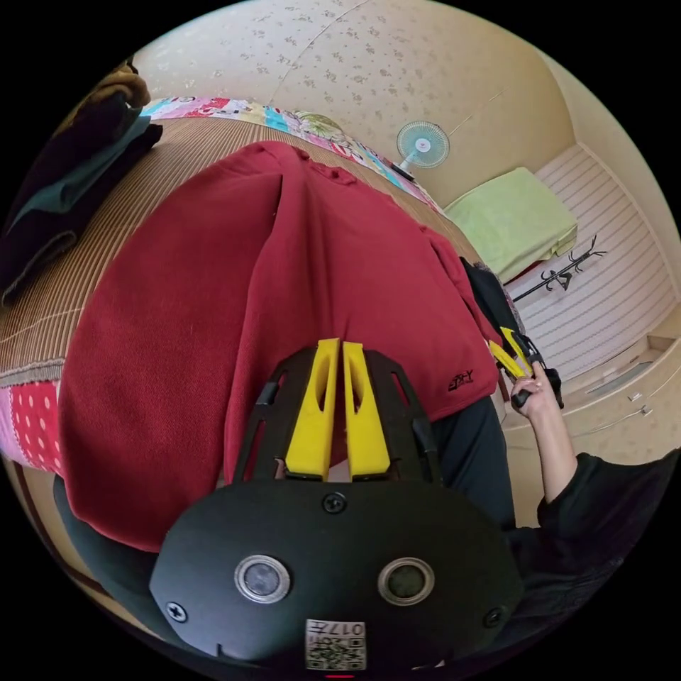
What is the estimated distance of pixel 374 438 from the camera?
0.07 metres

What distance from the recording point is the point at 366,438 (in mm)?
70

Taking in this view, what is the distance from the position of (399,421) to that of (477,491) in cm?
34.9

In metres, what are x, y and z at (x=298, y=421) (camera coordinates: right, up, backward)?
(-0.018, -0.029, -0.075)

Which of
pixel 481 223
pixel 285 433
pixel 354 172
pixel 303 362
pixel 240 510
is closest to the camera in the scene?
pixel 240 510

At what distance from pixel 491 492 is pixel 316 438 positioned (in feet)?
1.28

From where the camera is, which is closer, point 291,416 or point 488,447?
point 291,416

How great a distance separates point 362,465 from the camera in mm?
61

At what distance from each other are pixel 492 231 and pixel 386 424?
6.809 feet

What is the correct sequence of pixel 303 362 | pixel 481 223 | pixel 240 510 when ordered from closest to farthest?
pixel 240 510 < pixel 303 362 < pixel 481 223

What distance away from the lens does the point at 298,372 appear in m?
0.10

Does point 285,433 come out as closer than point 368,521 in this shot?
No

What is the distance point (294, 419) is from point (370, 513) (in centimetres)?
4.5

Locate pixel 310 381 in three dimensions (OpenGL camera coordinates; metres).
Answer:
(-0.016, -0.017, -0.093)

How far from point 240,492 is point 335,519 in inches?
1.13

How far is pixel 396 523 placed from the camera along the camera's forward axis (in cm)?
4.0

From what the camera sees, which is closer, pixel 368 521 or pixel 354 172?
pixel 368 521

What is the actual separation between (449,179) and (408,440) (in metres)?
2.10

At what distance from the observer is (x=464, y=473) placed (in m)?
0.27

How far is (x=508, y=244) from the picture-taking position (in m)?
1.23

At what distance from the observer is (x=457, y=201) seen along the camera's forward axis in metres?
1.47

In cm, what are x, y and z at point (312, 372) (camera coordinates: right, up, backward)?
(-1.6, -1.3, -9.9)

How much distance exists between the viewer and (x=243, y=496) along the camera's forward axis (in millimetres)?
44
